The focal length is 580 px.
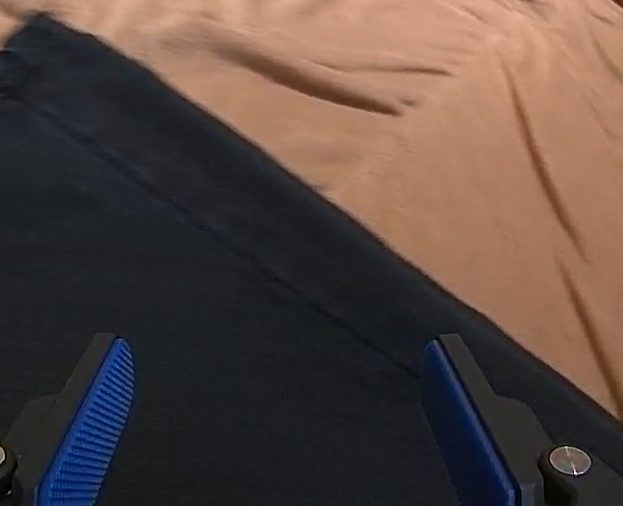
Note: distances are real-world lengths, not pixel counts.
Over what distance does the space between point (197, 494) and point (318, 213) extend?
0.137 m

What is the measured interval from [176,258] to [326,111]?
0.451 feet

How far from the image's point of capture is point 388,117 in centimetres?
34.1

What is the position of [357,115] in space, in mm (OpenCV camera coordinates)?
(27, -80, 331)

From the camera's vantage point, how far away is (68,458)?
8.5 cm

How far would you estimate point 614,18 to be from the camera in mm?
512

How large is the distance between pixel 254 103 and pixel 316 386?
0.155 metres

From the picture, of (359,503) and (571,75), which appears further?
(571,75)

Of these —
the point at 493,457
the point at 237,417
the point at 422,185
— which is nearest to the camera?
the point at 493,457

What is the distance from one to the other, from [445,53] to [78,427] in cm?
38.2

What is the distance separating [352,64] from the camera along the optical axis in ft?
1.129

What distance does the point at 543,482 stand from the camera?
82mm

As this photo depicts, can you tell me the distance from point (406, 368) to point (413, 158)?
13.7 centimetres

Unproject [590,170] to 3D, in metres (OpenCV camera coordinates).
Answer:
(0.211, -0.057, 0.397)

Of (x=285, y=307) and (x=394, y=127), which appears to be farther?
(x=394, y=127)

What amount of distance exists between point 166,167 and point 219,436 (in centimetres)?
11.8

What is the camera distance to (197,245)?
23.7cm

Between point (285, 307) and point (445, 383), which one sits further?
point (285, 307)

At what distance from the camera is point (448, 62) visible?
1.297ft

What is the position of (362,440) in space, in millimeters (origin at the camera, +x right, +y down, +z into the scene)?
(21, 76, 227)

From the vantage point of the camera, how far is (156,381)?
207 millimetres

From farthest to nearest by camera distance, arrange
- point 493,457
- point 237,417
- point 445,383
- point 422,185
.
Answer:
point 422,185 → point 237,417 → point 445,383 → point 493,457

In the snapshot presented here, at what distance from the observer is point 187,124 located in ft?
0.851
